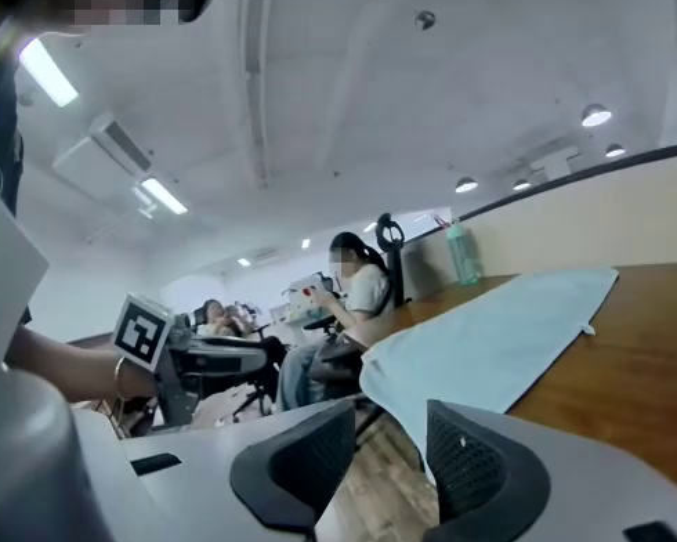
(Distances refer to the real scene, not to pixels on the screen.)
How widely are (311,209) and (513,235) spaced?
4.064 meters

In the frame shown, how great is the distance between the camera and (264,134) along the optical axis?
9.543 feet

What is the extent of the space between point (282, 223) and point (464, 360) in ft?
14.308

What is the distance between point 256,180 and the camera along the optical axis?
12.783ft

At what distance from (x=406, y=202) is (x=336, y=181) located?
5.233 feet

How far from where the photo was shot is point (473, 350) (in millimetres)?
241

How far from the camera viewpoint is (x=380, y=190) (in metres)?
4.330

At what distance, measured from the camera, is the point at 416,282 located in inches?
46.34

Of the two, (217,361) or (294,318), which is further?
(294,318)

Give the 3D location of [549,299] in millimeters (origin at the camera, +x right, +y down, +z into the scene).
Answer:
(402, 43, 271)

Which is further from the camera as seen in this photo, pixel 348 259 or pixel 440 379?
pixel 348 259

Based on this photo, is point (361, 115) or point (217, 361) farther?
point (361, 115)

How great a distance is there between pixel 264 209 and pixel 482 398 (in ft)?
14.871

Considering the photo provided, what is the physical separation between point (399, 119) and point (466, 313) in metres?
3.906

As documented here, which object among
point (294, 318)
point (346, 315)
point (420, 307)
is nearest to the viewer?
point (420, 307)

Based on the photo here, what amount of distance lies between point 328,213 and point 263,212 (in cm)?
128.6

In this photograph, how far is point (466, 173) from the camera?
4.382 meters

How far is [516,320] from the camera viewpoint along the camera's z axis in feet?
0.863

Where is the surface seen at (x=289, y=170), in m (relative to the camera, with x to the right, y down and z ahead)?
(-1.006, -1.964, 4.058)

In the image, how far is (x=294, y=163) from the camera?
3897 millimetres

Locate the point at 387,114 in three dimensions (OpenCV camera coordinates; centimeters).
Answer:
(66.8, -259.8, 300.3)

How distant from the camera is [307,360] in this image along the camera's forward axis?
0.990 m

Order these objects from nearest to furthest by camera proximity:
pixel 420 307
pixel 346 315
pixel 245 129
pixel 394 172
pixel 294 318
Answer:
pixel 420 307 → pixel 346 315 → pixel 294 318 → pixel 245 129 → pixel 394 172
